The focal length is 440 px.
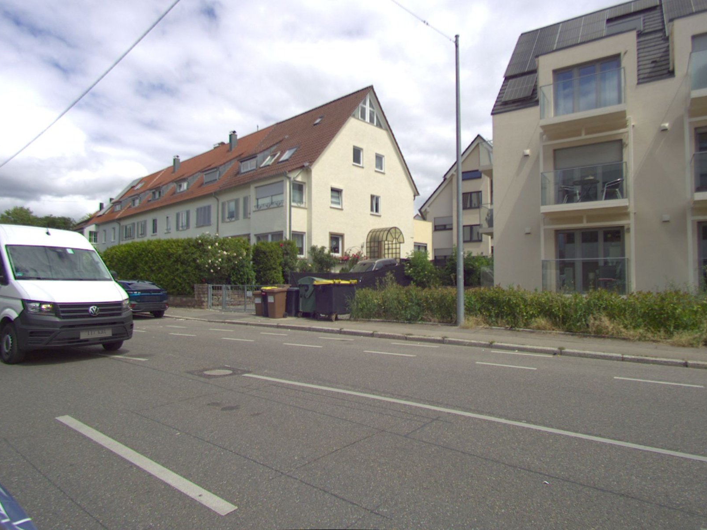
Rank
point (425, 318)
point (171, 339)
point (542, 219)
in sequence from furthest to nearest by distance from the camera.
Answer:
point (542, 219) → point (425, 318) → point (171, 339)

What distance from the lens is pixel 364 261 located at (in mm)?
24824

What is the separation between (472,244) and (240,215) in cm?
1904

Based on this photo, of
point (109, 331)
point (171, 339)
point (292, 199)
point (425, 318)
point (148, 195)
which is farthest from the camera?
point (148, 195)

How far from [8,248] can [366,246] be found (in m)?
22.4

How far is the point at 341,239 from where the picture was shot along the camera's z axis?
2784 centimetres

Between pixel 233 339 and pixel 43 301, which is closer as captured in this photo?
pixel 43 301

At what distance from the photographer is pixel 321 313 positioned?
14.7 meters

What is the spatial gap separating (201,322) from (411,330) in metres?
8.20

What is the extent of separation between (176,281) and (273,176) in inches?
330

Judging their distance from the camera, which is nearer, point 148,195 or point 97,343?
point 97,343

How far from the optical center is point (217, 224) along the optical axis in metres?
32.7

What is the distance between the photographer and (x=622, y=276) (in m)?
14.6

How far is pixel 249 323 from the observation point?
1478 cm

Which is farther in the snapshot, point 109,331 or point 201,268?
point 201,268

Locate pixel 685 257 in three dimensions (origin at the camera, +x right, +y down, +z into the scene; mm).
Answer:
(9846, -227, 13543)

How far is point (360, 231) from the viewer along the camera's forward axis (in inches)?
1146

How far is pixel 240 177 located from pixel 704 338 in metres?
28.3

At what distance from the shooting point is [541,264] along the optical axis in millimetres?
15666

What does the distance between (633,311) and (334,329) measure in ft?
24.3

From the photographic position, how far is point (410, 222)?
110 ft

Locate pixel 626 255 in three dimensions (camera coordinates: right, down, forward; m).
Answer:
(8.69, -0.28, 14.45)

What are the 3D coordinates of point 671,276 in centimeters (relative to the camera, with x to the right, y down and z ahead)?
(955, 34, 1369)
